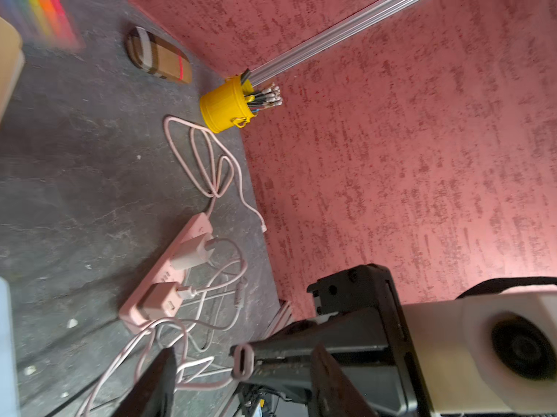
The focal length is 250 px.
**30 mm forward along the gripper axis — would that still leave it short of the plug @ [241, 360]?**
no

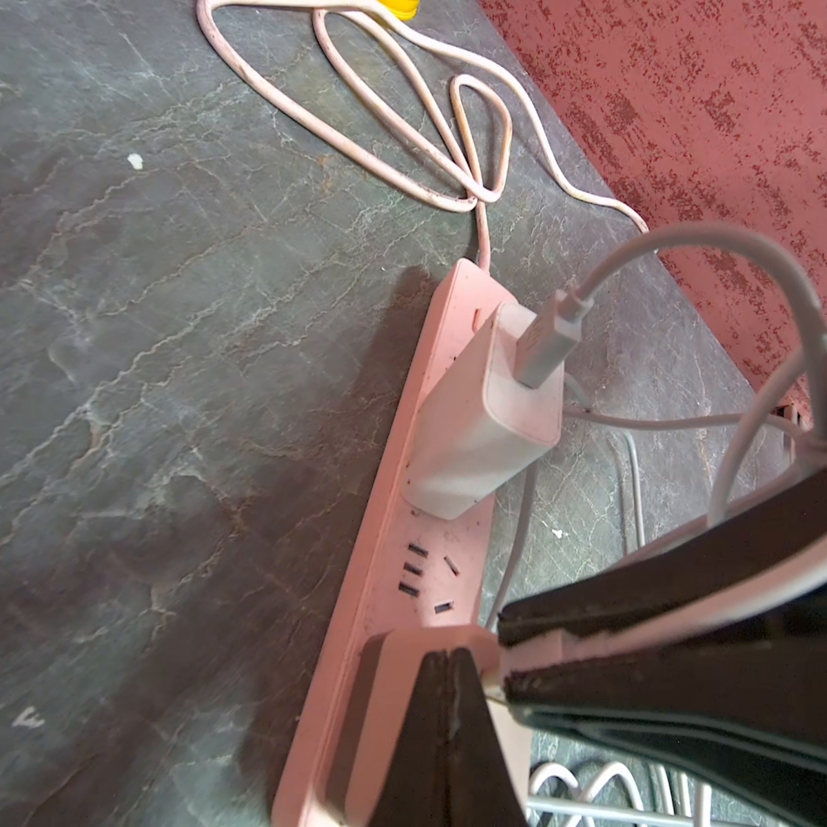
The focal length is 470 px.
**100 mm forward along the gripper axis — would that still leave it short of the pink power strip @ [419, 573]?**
no

